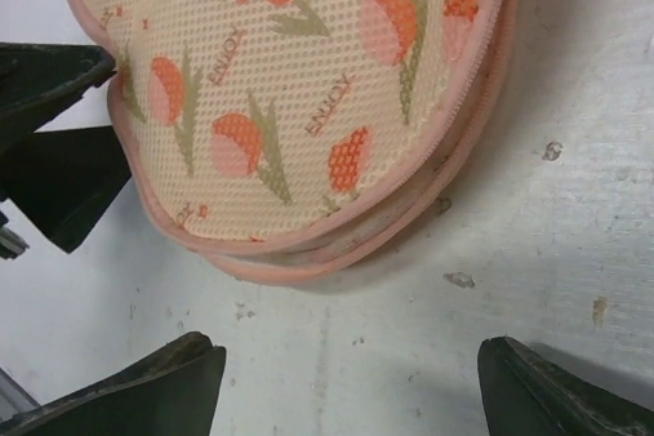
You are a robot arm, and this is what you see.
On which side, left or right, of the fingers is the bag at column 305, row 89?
left

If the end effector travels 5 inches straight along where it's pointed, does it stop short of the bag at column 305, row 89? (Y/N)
N

